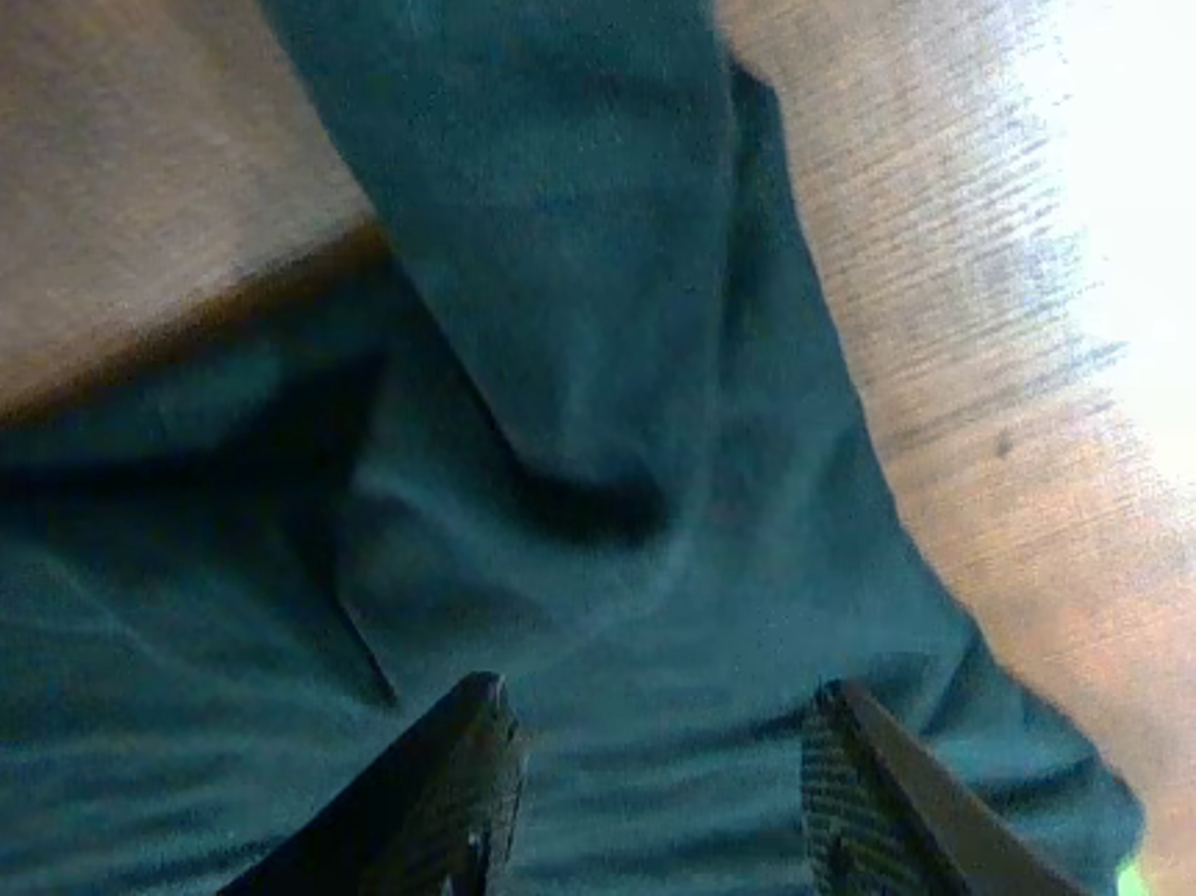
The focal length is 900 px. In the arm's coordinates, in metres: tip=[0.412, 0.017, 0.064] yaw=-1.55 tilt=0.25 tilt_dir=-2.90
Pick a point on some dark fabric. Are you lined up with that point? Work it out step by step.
Dark fabric: pixel (511, 467)
Where the gripper would land: (640, 377)
Error right in the picture ≈ -0.022 m
Error up in the picture ≈ -0.019 m
Picture right, in the arm's axes = (cos(yaw), sin(yaw)) = (cos(-1.55), sin(-1.55)) = (0.021, -1.000)
Picture up, in the arm's axes = (-sin(yaw), cos(yaw)) = (1.000, 0.021)
Move = error right · picture right + error up · picture up = -0.022 · (0.021, -1.000) + (-0.019) · (1.000, 0.021) = (-0.019, 0.022) m
Goal = tip + move = (0.412, 0.017) + (-0.019, 0.022) = (0.393, 0.039) m
Length of the move = √((-0.019)² + 0.022²) = 0.029 m
Lined up (within 0.02 m)? 0.029 ≥ 0.02, so no
